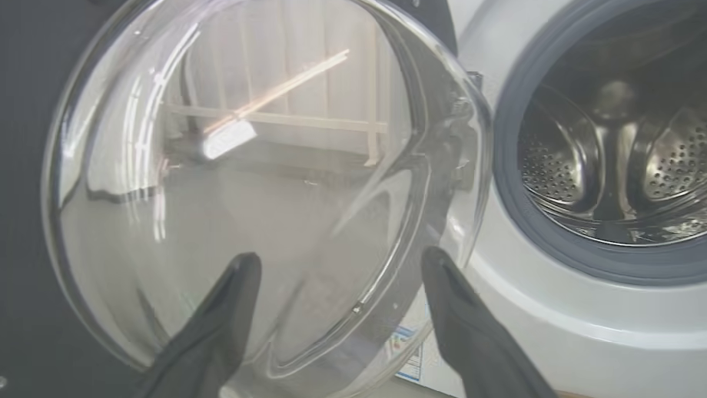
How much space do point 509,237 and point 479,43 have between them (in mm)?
244

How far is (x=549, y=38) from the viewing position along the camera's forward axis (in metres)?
0.399

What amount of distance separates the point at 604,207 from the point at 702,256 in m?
0.320

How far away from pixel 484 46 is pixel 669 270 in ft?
1.101

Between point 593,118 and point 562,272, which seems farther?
point 593,118

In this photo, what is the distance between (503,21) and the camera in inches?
16.25

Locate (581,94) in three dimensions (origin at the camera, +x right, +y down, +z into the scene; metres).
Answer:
(0.411, -0.188, 0.685)

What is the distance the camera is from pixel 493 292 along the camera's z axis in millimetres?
511

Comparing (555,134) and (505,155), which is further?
(555,134)

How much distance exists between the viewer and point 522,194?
0.469m

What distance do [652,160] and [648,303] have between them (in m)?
0.322

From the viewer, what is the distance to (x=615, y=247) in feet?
1.497

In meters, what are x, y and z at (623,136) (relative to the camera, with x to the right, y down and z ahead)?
(0.486, -0.112, 0.677)

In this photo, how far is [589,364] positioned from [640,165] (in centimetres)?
38.1

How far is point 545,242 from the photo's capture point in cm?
47.8

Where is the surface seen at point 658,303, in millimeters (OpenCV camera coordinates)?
(370, 126, 443)

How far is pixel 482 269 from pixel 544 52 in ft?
0.907

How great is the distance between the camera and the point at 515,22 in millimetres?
409

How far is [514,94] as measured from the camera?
43.2cm

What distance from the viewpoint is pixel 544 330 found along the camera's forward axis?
499 millimetres

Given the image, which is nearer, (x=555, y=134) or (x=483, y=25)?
(x=483, y=25)
